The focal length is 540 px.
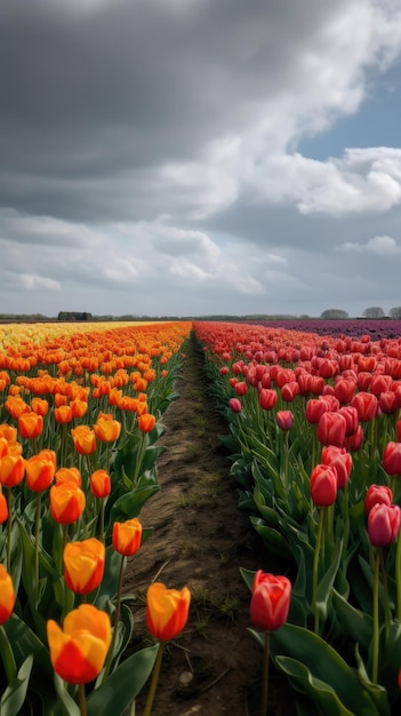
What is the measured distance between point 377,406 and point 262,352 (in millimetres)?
3530

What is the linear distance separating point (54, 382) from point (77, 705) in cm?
284

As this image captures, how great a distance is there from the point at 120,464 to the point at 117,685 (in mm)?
2986

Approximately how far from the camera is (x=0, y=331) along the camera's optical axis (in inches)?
526

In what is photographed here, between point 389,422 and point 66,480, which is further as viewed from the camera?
point 389,422

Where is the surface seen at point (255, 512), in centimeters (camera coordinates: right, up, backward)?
(47, -133, -461)

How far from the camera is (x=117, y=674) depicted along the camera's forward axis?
190cm

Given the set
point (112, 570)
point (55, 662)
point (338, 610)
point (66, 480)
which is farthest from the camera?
point (112, 570)

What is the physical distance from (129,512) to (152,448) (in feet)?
3.91

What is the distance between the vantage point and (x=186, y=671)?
9.11 ft

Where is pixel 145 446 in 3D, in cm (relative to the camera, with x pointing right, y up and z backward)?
(-49, -80, -482)

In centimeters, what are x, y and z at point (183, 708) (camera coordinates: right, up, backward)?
(-8, -164, -251)

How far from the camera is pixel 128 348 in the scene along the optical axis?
7.85 m

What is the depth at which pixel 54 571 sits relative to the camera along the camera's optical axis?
2451 millimetres

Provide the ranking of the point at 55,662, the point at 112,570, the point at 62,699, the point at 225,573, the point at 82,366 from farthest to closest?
the point at 82,366 > the point at 225,573 > the point at 112,570 > the point at 62,699 > the point at 55,662

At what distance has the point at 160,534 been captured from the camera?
14.9 ft

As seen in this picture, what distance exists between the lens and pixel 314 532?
2977mm

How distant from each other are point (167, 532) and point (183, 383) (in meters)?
9.73

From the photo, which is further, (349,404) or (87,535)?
(349,404)

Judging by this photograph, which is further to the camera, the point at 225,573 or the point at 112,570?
the point at 225,573

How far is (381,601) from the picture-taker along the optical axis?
255cm

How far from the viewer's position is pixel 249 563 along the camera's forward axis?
3795 mm

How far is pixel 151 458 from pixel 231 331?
10278 mm
